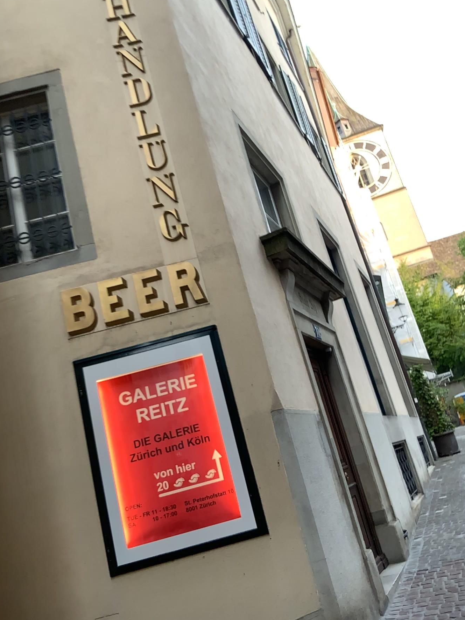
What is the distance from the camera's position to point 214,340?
4030mm

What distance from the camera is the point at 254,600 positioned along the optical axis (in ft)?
11.7

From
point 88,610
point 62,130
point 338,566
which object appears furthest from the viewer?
point 62,130

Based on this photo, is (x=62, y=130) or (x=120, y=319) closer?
(x=120, y=319)

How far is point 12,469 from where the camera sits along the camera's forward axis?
3860mm

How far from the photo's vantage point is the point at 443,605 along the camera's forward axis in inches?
163

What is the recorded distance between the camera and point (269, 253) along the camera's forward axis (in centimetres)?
489

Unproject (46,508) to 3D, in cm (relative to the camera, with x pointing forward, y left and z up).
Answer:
(378, 124, -132)

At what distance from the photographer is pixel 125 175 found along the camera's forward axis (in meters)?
4.46

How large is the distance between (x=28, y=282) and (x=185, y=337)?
4.18ft

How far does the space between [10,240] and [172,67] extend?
203 centimetres

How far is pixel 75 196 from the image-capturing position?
4.46m

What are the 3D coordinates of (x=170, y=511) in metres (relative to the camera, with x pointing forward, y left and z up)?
(3.81, 0.42, -1.36)

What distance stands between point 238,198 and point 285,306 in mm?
1024

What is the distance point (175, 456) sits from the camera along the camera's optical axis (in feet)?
12.9

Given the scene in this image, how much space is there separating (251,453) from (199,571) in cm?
81

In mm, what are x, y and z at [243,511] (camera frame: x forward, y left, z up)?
(3738, -75, -1332)

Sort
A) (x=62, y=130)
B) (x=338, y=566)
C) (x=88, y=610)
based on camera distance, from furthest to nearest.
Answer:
(x=62, y=130) > (x=338, y=566) > (x=88, y=610)

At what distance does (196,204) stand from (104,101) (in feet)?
4.09

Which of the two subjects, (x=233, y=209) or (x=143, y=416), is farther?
(x=233, y=209)

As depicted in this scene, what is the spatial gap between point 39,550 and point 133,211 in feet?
8.12

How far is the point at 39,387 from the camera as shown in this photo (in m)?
4.00

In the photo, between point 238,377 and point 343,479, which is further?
point 343,479
